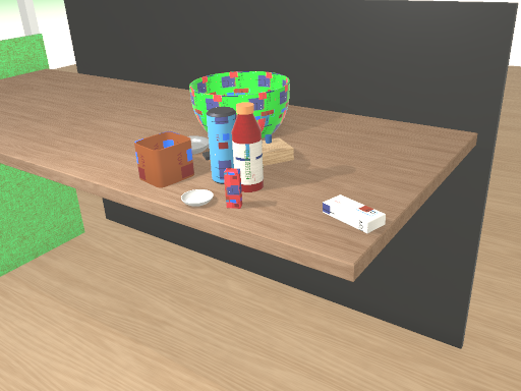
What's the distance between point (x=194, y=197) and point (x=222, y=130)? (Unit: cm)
12.5
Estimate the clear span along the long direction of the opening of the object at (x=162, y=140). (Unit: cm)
8.1
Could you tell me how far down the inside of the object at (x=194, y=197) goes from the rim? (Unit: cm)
0.8
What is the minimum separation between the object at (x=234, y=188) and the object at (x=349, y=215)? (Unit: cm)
13.6
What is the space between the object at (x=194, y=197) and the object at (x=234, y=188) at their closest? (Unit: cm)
2.8
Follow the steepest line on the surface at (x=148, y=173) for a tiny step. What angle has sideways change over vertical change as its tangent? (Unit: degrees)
0
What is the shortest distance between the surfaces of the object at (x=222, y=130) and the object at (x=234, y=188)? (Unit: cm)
7.7
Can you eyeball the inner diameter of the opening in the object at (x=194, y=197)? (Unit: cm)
5.3
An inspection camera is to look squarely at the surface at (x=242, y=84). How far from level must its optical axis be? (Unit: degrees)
4
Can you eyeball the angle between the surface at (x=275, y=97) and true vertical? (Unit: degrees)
1
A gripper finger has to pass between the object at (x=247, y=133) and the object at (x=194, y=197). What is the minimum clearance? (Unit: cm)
5.1
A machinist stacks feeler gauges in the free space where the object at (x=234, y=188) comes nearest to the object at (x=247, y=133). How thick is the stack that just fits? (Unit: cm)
4.7
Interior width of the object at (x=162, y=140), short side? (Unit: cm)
7.3
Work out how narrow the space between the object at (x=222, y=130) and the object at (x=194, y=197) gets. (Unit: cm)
4.7
